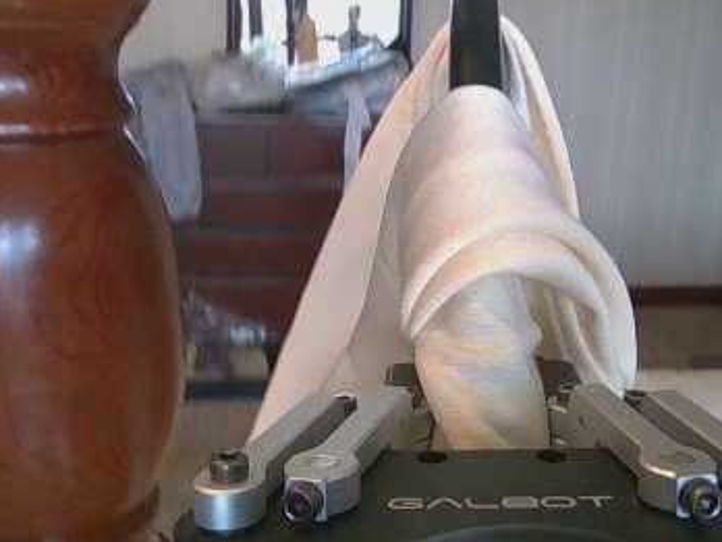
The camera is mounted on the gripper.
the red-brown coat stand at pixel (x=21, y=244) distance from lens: 23.6 centimeters
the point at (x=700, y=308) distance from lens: 361.9 centimeters
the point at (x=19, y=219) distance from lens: 23.5 centimeters
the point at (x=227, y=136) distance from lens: 279.6 centimeters
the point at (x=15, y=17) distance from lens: 22.3 centimeters
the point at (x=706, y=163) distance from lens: 347.5 centimeters
